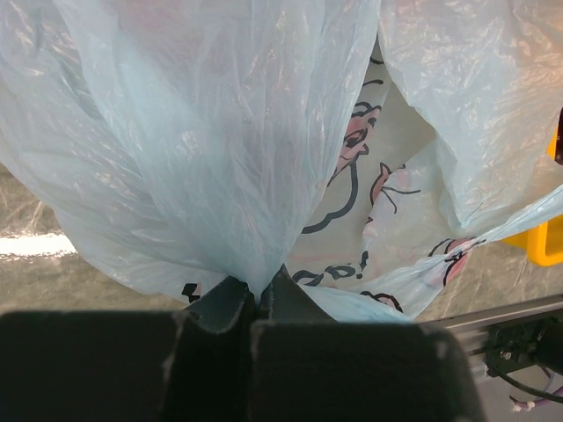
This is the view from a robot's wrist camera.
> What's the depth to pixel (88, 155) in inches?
6.6 in.
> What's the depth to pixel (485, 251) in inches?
15.8 in.
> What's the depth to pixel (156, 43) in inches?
6.3 in.
